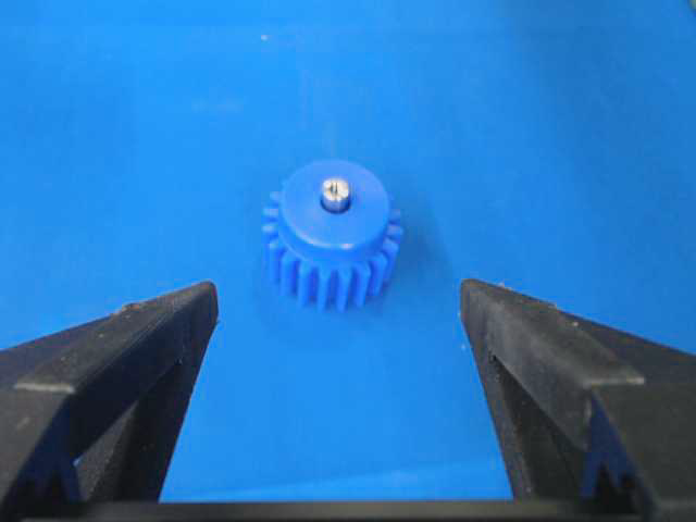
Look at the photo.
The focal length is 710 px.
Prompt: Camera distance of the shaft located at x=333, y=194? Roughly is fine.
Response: Approximately 12 inches.

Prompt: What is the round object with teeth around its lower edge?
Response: It is a gear.

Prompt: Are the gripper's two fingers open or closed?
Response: The gripper's two fingers are open, with a wide gap between them.

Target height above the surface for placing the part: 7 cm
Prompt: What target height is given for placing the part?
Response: The target height given is 7 cm above the surface.

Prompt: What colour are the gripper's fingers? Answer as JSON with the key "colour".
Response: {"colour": "black"}

